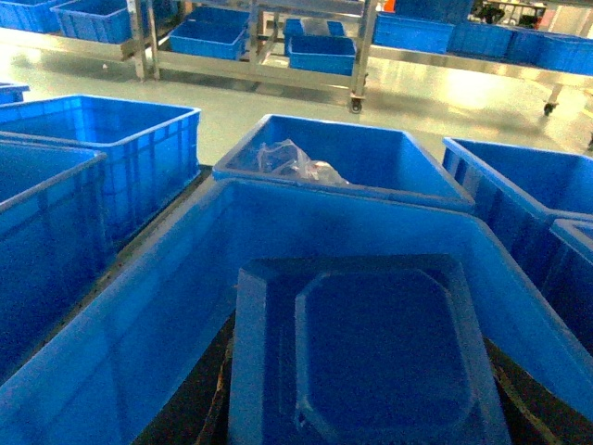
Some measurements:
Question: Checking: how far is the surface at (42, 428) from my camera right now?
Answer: Roughly 18.6 centimetres

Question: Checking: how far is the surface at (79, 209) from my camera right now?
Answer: Roughly 45.9 centimetres

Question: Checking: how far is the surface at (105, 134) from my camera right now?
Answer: Roughly 93.3 centimetres

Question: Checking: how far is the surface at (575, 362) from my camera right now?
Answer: Roughly 24.0 centimetres

